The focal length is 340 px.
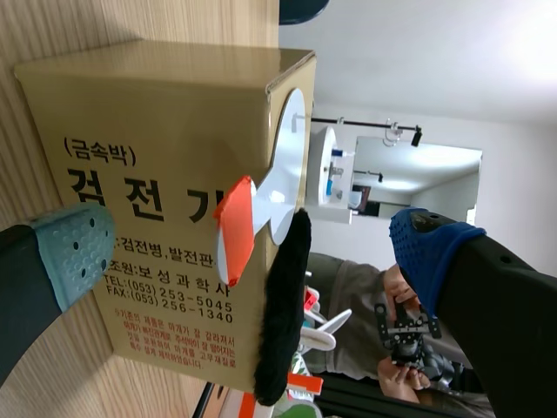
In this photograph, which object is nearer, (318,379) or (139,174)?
(139,174)

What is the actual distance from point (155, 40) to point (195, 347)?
7.07 inches

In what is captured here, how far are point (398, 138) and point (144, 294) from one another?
248.3 cm

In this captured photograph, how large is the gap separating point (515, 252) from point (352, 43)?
176.6cm

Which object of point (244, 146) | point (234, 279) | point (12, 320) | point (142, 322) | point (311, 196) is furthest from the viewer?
point (311, 196)

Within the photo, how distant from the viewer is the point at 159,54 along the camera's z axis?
0.158m

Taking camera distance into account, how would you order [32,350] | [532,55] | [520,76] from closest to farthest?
[32,350] → [532,55] → [520,76]

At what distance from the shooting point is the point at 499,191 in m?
2.314

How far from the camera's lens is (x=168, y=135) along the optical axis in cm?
12.4

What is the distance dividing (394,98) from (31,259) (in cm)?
241.8

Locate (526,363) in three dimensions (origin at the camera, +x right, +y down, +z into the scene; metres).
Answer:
(0.047, 0.030, 0.065)

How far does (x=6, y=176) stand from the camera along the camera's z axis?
13.2 centimetres

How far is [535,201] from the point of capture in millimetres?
2268

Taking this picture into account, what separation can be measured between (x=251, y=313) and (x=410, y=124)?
2.549 meters

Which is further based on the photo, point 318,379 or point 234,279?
point 318,379

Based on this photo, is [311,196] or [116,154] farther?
[311,196]

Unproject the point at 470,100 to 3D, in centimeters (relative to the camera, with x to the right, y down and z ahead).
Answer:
(115.3, -65.7, 208.4)

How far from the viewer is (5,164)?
0.131 meters

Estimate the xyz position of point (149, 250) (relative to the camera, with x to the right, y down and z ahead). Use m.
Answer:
(-0.062, 0.020, 0.158)

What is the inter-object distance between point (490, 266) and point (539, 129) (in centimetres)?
282.0

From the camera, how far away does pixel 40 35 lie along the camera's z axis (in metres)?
0.137

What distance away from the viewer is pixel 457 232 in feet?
0.286

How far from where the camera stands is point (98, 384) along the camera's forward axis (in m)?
0.207
